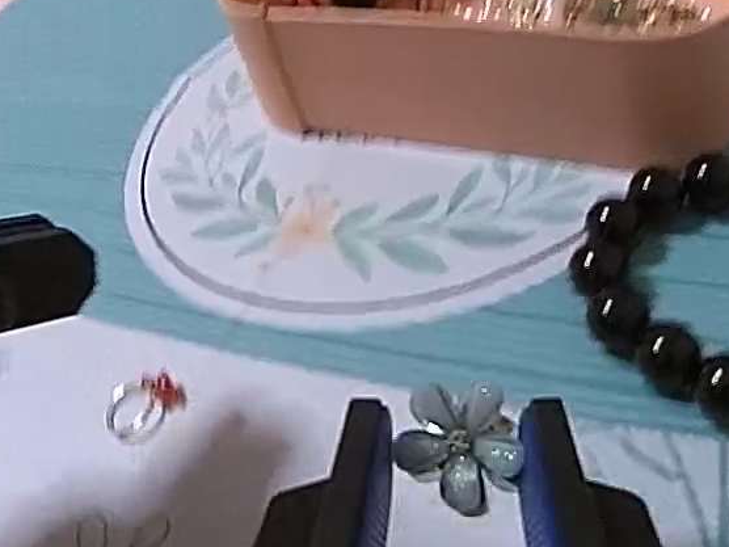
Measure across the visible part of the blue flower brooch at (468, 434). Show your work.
True size ≈ 1.8 cm
Edge pixels: (431, 482), (501, 392)
Size in the image = √((501 − 431)² + (482 − 392)²) = 114 px
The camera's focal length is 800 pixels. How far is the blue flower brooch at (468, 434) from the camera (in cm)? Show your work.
Depth = focal length × true size ÷ size in the image = 800 × 1.8 ÷ 114 = 12.6 cm
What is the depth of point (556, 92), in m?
0.22
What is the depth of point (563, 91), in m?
0.22
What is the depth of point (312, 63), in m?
0.25
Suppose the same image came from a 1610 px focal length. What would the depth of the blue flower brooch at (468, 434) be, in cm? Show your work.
Depth = focal length × true size ÷ size in the image = 1610 × 1.8 ÷ 114 = 25.4 cm
